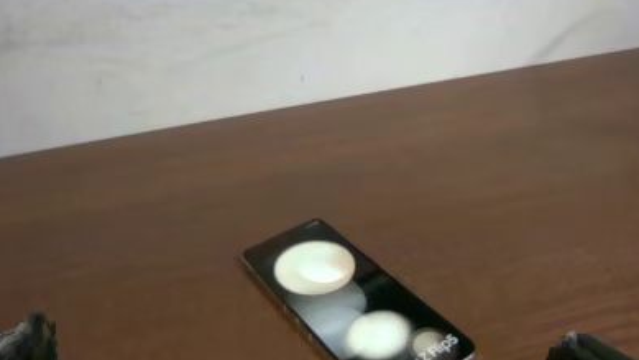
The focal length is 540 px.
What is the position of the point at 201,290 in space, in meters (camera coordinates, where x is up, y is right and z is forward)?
(-0.077, -0.083, 0.375)

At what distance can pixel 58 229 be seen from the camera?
0.455 metres

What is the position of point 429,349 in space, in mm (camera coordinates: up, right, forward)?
(-97, 63, 308)

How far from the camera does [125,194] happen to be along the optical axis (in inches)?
19.57

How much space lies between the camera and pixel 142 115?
60.4 centimetres

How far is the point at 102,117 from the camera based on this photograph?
0.595m

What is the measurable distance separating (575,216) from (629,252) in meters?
0.050

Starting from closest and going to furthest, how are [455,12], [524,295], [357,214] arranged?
[524,295]
[357,214]
[455,12]

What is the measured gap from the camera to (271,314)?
348mm

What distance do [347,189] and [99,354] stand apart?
0.773 ft

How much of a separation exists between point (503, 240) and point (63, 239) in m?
0.352

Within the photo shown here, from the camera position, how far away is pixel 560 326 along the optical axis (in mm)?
319

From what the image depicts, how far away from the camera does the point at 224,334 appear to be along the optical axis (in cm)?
33.6

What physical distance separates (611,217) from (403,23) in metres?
0.328

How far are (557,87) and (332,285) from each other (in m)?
0.417

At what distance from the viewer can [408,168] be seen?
49.3 centimetres

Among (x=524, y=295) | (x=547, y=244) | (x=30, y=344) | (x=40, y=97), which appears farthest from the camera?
(x=40, y=97)

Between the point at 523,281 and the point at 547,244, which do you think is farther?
the point at 547,244

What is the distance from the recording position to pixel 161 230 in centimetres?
44.1

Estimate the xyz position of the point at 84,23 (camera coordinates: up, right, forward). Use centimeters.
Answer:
(16.1, -24.3, 54.3)

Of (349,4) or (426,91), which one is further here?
(426,91)

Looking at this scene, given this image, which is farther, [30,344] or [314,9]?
[314,9]

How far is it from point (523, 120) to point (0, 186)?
0.540 meters
